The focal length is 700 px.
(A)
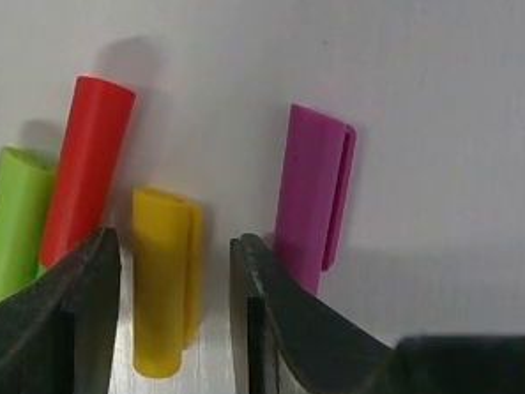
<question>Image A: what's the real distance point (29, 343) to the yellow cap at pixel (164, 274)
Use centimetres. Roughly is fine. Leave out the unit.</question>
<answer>7</answer>
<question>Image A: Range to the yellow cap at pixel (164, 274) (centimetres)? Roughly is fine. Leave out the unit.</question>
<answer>15</answer>
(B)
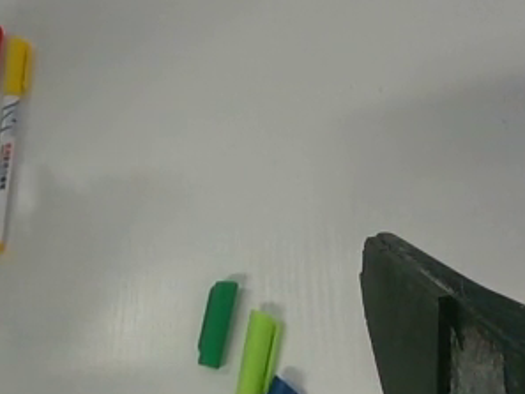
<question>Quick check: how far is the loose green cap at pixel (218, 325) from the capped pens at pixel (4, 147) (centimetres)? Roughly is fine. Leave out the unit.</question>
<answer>18</answer>
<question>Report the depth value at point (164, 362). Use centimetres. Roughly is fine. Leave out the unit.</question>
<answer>34</answer>
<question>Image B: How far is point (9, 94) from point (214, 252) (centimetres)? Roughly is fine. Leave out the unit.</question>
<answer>17</answer>
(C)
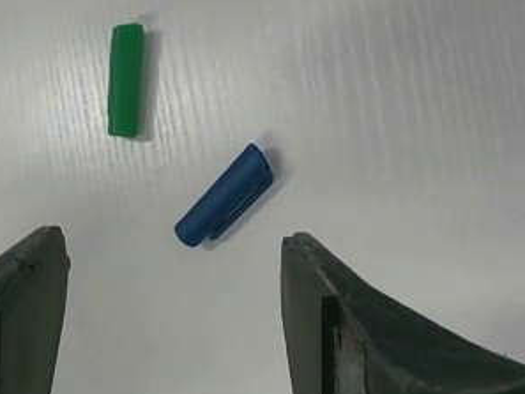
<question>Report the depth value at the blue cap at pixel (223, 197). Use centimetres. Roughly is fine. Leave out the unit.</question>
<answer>24</answer>
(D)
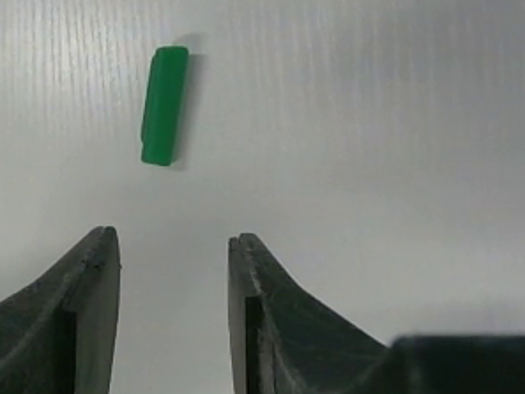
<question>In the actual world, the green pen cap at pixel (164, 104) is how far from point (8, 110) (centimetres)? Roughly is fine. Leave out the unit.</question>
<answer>7</answer>
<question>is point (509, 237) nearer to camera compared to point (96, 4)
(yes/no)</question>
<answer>yes</answer>
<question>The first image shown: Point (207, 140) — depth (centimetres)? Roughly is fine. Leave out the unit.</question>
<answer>15</answer>
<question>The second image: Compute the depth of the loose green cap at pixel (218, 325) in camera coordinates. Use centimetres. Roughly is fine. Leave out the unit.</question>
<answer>33</answer>
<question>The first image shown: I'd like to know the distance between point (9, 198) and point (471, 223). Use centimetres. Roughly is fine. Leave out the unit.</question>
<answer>10</answer>
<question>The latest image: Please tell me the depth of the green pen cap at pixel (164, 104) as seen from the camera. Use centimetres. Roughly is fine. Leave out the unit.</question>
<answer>24</answer>
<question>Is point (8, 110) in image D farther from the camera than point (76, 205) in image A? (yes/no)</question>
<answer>yes</answer>
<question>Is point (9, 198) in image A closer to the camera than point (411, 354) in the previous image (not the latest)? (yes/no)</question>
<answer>no</answer>
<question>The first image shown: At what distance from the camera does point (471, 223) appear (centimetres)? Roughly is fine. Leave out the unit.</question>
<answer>15</answer>
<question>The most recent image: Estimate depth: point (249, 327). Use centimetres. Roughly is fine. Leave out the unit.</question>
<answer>10</answer>
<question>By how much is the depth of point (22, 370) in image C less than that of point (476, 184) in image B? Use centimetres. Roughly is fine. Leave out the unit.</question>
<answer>22</answer>
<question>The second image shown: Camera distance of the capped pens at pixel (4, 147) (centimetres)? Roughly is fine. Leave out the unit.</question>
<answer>40</answer>
